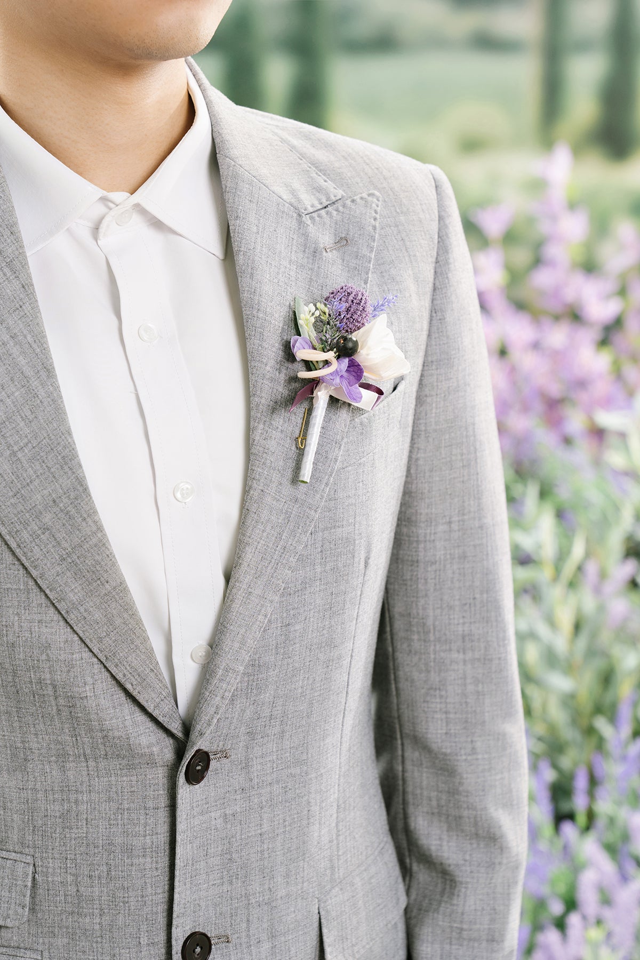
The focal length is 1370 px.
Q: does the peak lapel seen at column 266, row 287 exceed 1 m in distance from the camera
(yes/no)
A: No.
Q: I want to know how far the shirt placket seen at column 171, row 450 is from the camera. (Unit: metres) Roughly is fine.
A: 0.75 m.
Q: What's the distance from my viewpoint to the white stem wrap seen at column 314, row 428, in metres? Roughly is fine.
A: 0.76 m.
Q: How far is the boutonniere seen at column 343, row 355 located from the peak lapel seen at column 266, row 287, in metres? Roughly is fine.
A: 0.06 m.
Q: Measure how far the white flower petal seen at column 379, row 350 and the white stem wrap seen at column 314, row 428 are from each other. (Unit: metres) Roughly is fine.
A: 0.06 m.
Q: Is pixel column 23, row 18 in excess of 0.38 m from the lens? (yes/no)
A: Yes.
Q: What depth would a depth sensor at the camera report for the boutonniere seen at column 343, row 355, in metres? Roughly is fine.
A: 0.77 m.
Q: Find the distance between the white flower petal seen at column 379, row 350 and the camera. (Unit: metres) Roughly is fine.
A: 0.77 m.
